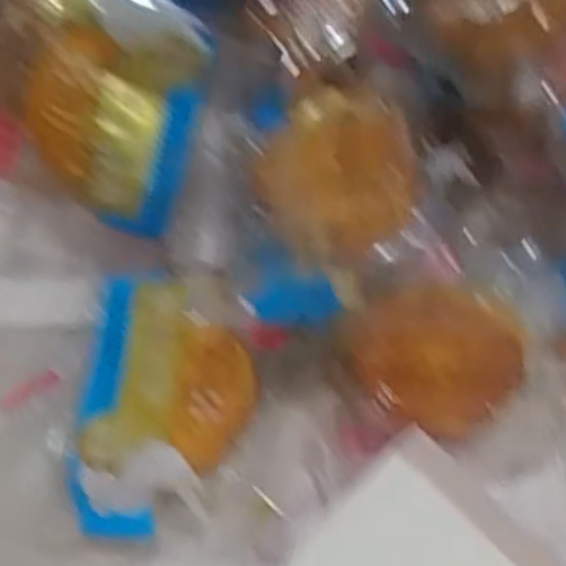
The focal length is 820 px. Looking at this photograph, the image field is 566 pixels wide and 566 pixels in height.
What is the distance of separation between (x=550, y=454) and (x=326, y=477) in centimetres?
8.9

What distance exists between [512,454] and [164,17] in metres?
0.214

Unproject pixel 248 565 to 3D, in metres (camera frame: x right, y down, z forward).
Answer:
(-0.013, 0.110, 0.319)

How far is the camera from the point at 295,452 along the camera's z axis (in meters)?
0.339

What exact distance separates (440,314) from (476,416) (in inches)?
1.60

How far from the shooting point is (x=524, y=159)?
0.347 meters

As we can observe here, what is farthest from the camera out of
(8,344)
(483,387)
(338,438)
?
(8,344)

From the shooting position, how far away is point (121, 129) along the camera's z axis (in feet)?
1.072

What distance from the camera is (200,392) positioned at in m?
0.313

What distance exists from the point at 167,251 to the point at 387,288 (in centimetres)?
10.7

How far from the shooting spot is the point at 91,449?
1.002 feet

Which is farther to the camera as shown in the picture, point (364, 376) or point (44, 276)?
point (44, 276)

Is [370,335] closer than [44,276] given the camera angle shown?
Yes

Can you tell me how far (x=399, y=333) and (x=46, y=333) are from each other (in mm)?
160

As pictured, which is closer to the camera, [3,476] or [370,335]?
[370,335]

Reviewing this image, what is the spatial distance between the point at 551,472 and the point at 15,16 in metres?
0.278

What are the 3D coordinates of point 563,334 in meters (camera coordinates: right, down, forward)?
(0.109, 0.020, 0.311)

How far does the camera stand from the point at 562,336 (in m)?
0.311

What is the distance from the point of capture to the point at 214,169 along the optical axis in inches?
14.31

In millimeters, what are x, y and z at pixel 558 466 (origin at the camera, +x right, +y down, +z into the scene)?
(108, 72, 314)

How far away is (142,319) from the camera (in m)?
0.333

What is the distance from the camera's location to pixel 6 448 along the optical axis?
1.155 ft

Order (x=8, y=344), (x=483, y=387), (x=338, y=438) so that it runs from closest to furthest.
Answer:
(x=483, y=387) < (x=338, y=438) < (x=8, y=344)
